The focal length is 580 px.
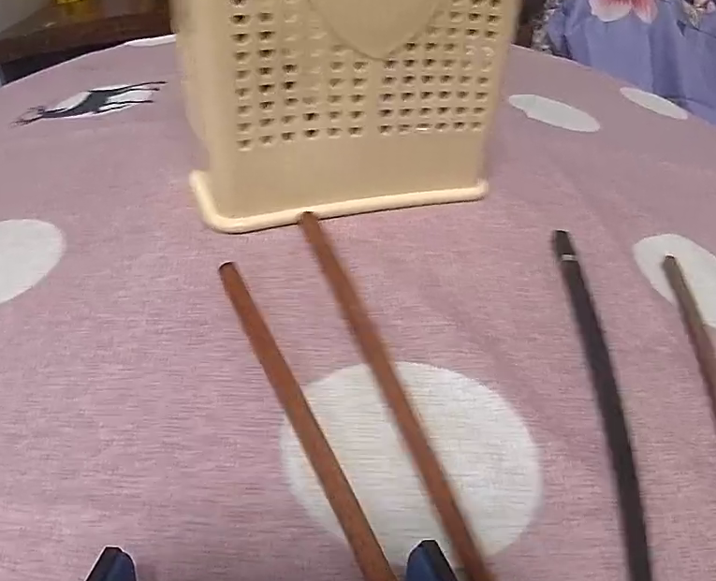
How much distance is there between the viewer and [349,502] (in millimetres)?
135

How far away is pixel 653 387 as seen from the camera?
17.9 cm

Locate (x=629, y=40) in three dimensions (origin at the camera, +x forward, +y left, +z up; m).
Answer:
(0.699, -0.390, 0.369)

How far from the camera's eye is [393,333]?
0.613ft

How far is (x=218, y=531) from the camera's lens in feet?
0.412

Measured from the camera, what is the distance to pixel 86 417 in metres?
0.149

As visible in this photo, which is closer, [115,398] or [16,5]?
[115,398]

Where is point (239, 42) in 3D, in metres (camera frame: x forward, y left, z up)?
(0.184, 0.037, 0.088)

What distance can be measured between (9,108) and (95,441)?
1.170 feet

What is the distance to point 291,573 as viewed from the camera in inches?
4.68

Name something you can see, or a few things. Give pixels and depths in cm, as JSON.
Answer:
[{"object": "beige perforated utensil holder", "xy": [344, 62], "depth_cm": 20.2}]

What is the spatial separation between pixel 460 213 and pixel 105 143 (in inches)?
7.93

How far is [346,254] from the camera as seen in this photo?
8.68 inches

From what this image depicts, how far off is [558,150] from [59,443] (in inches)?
12.31

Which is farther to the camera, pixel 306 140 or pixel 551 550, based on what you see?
pixel 306 140

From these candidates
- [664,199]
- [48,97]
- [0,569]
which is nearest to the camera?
[0,569]

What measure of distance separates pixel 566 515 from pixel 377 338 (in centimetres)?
7.9

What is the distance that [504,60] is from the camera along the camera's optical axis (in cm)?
22.8
